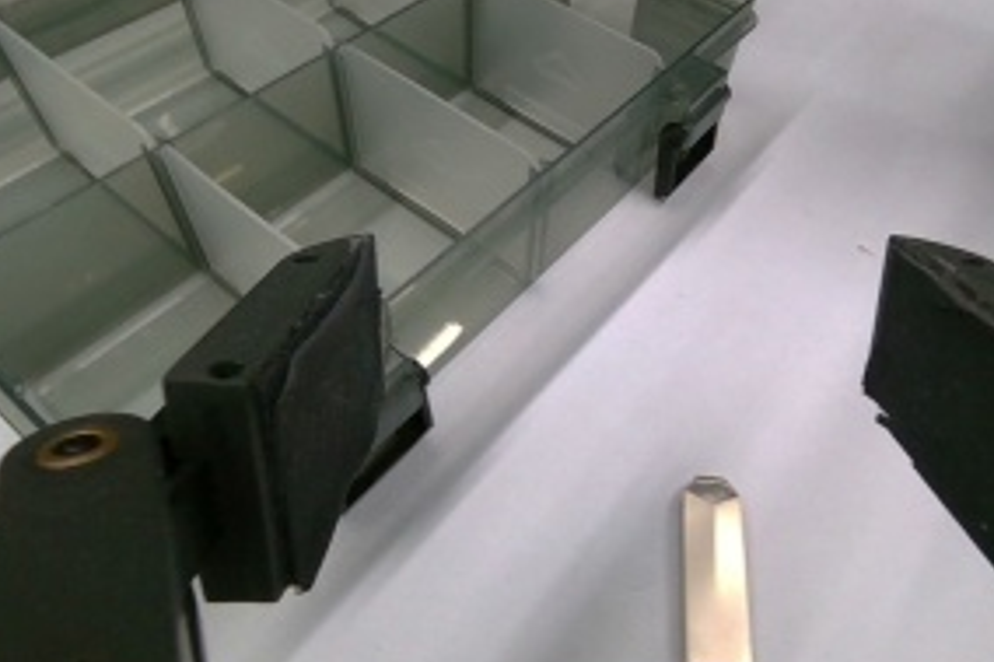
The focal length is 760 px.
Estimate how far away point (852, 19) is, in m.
0.29
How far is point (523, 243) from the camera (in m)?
0.17
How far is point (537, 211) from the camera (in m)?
0.17
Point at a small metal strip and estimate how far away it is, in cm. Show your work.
Position in the image: (719, 590)
Opposite edges: (683, 577), (746, 575)
Size in pixels = sqrt((746 - 683)**2 + (577 - 575)**2) = 63 px
True size ~ 1.3 cm
Distance = focal length * true size / size in pixels = 760 * 1.3 / 63 = 15.7 cm
